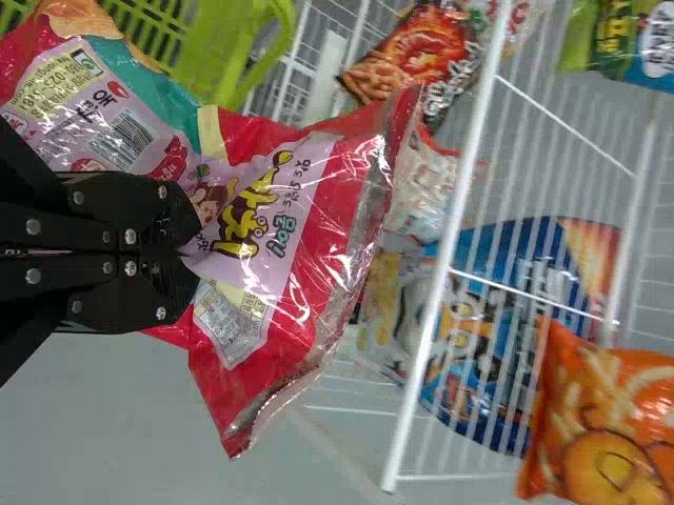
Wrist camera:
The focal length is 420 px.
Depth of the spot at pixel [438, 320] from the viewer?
19.7 in.
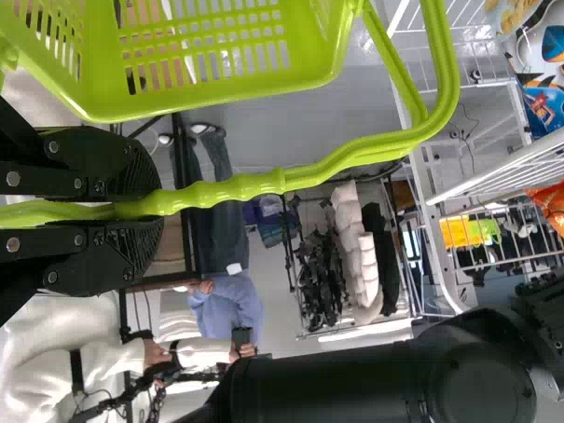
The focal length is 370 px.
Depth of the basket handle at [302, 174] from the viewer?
8.0 in.
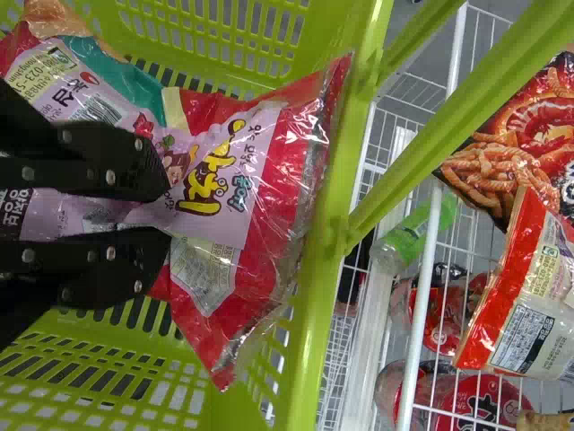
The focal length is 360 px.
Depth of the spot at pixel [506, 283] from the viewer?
12.5 in.
